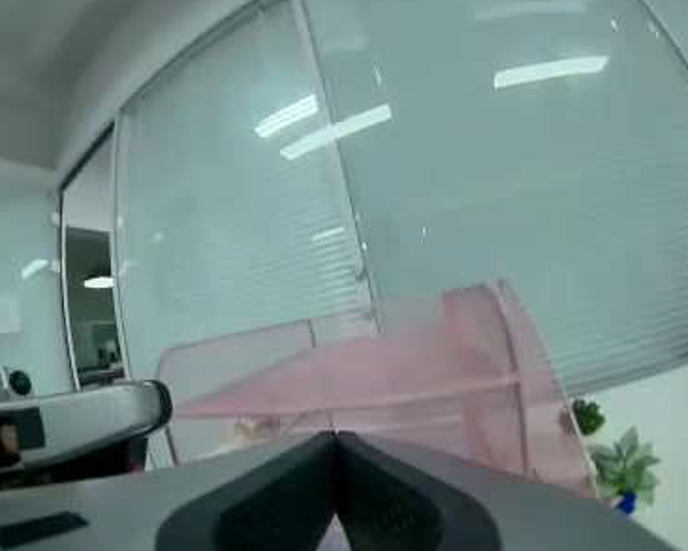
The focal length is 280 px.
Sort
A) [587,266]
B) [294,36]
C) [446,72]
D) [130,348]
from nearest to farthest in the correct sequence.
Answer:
[587,266] < [446,72] < [294,36] < [130,348]

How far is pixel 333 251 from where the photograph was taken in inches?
29.10

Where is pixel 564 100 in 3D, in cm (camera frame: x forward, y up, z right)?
(54.4, 44.3, 54.2)

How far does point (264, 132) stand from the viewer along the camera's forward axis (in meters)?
0.85

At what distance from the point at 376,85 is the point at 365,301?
60.0 centimetres

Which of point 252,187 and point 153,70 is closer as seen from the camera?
point 252,187

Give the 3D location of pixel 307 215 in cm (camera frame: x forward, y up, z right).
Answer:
(77.4, 16.7, -10.0)

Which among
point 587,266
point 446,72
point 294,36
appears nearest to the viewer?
point 587,266

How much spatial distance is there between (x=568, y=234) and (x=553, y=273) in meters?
0.10

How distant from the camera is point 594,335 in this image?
505 millimetres

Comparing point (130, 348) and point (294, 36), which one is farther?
point (130, 348)

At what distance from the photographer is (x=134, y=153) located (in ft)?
3.72

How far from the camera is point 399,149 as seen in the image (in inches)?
27.21

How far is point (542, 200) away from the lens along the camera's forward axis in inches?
22.24

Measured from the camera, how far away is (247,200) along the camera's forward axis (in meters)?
0.86

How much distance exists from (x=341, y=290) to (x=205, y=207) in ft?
1.90

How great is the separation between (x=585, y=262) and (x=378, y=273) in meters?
0.48

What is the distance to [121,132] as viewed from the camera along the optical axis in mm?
1198

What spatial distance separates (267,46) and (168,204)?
70.6cm

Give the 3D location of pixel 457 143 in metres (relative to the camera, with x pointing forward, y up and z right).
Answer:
(0.641, 0.324, 0.276)

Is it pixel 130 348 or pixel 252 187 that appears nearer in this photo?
pixel 252 187

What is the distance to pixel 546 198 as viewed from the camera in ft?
1.84

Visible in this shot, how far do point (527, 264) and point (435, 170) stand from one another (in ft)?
1.01
